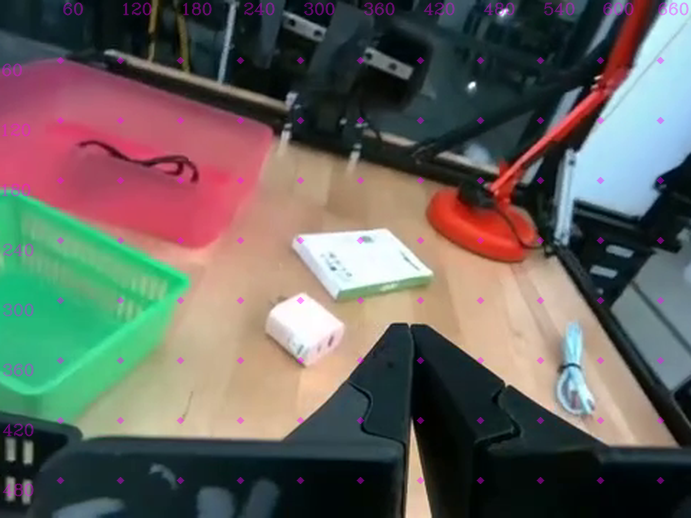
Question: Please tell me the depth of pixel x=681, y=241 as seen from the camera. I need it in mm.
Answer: 801 millimeters

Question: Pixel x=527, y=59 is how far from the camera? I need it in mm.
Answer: 3157 millimeters

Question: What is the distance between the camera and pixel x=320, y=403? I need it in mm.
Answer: 314 millimeters

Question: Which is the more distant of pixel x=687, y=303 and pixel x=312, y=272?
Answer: pixel x=687, y=303

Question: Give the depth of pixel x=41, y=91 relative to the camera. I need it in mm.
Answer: 494 millimeters

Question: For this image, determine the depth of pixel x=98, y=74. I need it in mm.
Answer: 517 millimeters

